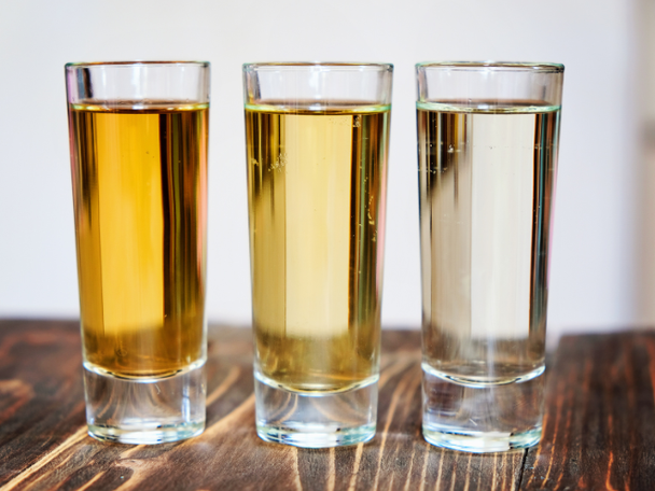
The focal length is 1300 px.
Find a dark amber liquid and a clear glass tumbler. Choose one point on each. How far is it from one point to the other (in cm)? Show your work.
Dark amber liquid: at (140, 236), depth: about 34.8 cm
Clear glass tumbler: at (487, 247), depth: about 34.2 cm
Offset across the image: about 9.2 cm
Depth offset = 34.8 - 34.2 = 0.6 cm
Straight-line distance = sqrt(offset across the image^2 + depth offset^2) = sqrt(9.2^2 + 0.6^2) = 9.2 cm
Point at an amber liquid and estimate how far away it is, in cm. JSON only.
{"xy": [317, 242], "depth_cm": 34.5}
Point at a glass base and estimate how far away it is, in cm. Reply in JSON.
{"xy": [144, 406], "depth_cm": 35.6}
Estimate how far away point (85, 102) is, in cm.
34.6
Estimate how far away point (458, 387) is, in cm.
35.1
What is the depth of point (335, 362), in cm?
35.0
